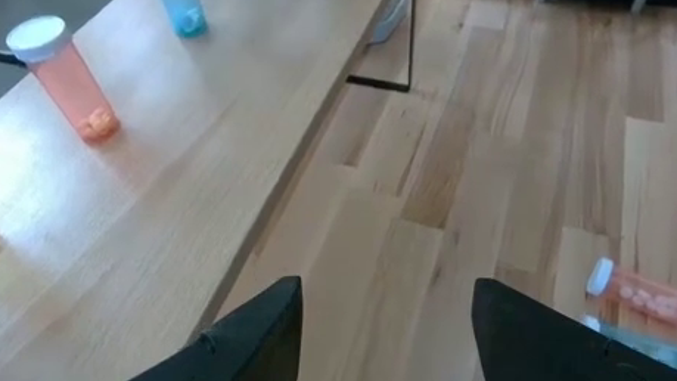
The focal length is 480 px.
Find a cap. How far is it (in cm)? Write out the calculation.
Position in the image: (36, 39)
Endpoints: (12, 52), (65, 25)
Size in pixels = sqrt((65 - 12)^2 + (52 - 25)^2) = 59 px
True size: about 2.6 cm
Depth = focal length * true size / size in pixels = 480 * 2.6 / 59 = 21.2 cm
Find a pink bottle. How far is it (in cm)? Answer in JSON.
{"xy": [617, 285], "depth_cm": 33.5}
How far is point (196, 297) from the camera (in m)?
0.197
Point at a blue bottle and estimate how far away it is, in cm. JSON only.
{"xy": [191, 27], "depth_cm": 30.9}
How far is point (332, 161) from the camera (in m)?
0.433
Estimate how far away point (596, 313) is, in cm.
33.1
